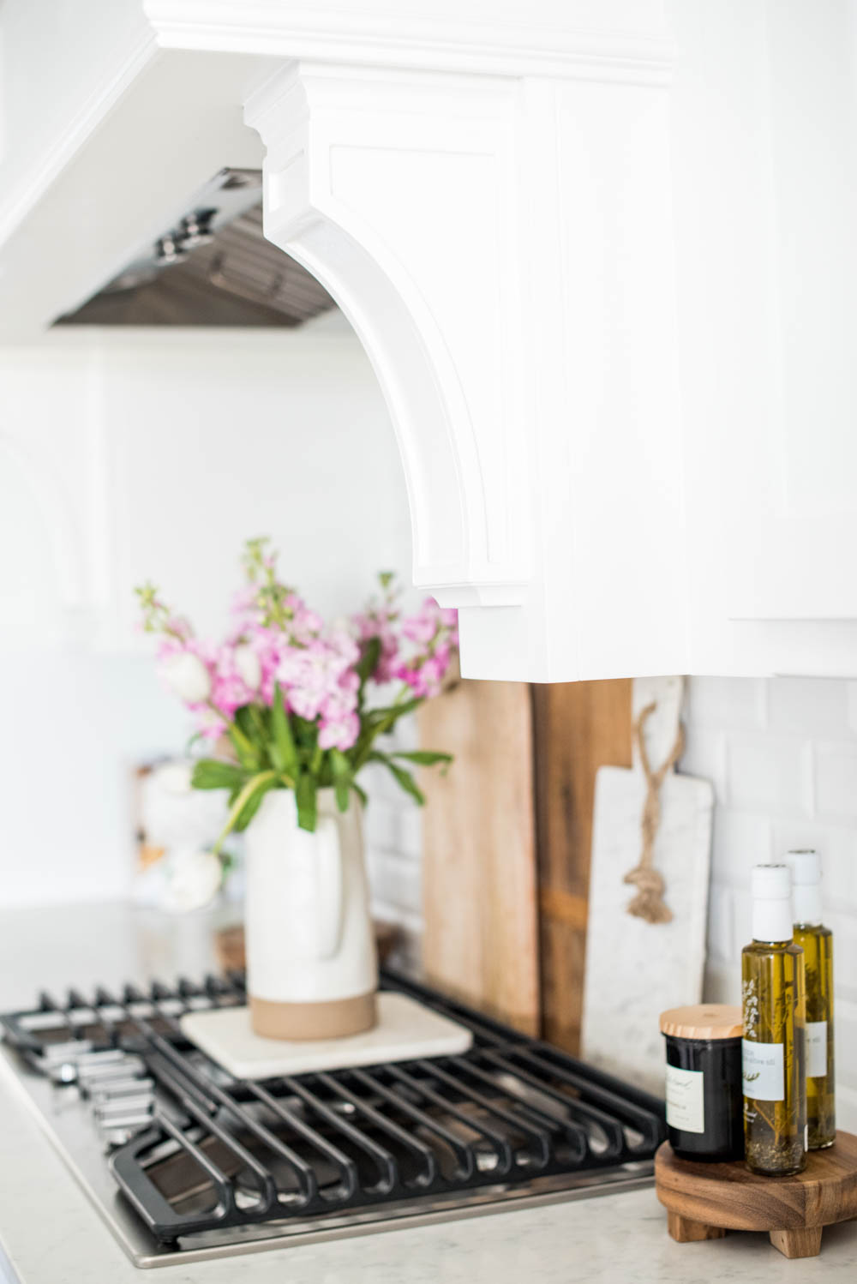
<question>If you measured straight from the white ceramic vase at (x=309, y=921) to the flower bouquet at (x=303, y=771) with a ruler, what would you get, in centimetres?</question>
<answer>15 cm</answer>
<question>Work out how much farther the marble trivet at (x=326, y=1054) lies from the camera than the olive oil bottle at (x=772, y=1030) does. Give it in centimetres.</question>
<answer>46 cm</answer>
<question>How far from the olive oil bottle at (x=772, y=1030) is the marble trivet at (x=326, y=1054), in centimetres?</question>
<answer>59 cm</answer>
<question>How far is pixel (x=820, y=1101) located from the rope hanging loop at (x=650, y=828), in centimetres?</question>
<answer>38 cm</answer>
